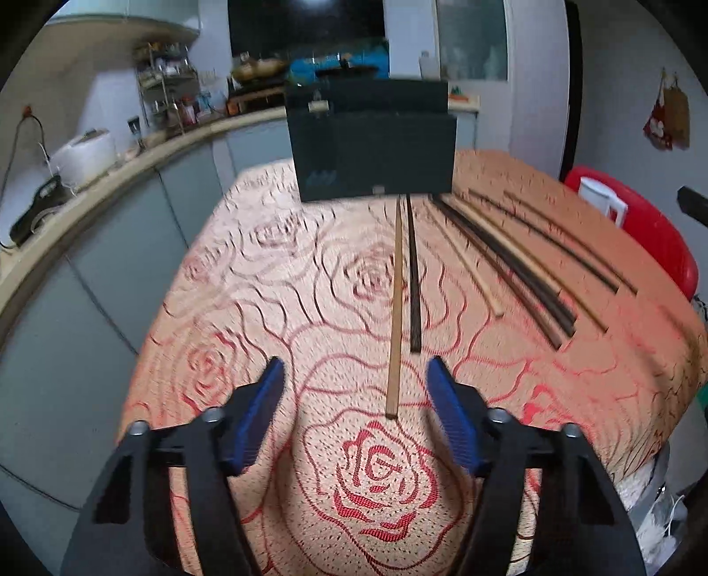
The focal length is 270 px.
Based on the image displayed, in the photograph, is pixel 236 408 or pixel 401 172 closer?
pixel 236 408

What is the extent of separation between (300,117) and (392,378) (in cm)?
29.3

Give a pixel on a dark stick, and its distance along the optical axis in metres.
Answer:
[414,284], 0.211 metres

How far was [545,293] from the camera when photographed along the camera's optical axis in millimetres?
187

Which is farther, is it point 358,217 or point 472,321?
point 358,217

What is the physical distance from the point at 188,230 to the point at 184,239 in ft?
0.147

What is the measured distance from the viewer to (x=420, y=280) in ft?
0.710

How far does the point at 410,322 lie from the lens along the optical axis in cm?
18.2

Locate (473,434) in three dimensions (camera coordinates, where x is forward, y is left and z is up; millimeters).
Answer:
(68, -36, -42)

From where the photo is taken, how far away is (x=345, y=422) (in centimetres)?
13.5

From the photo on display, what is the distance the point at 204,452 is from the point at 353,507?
0.082 meters

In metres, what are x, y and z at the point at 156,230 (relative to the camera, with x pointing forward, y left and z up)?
(0.630, 0.575, 0.184)

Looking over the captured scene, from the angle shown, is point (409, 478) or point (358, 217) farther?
point (358, 217)

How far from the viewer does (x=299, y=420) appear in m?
0.138

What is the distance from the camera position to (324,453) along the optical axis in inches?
4.84

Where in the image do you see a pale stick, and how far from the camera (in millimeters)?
(396,310), 194 millimeters

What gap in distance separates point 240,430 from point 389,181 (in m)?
0.331

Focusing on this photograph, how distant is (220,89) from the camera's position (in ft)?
3.734

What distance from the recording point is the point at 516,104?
27.02 inches
